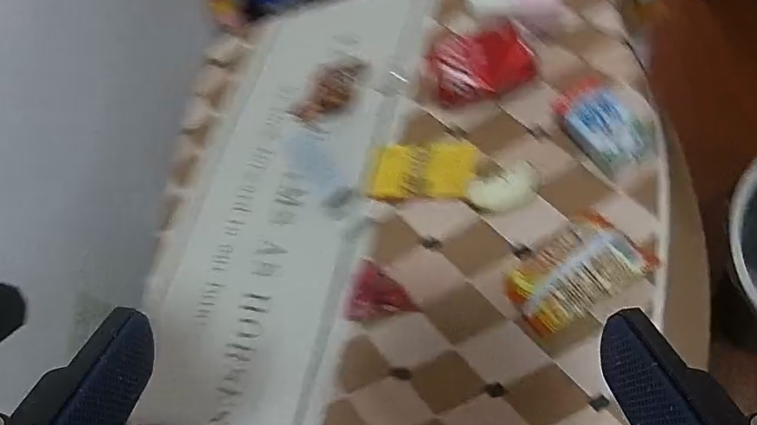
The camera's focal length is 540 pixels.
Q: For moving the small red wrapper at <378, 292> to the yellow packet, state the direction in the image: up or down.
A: Up.
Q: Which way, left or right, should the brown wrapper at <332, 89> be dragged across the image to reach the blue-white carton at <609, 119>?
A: Right.
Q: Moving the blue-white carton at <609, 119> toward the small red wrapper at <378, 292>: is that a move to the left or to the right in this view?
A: Left.
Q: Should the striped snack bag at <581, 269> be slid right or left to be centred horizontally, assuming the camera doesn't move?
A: Left.
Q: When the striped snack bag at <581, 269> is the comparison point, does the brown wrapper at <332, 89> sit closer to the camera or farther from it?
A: Farther.
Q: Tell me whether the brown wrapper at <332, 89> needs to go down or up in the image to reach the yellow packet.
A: Down.
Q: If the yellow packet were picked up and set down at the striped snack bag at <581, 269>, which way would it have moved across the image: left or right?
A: Right.
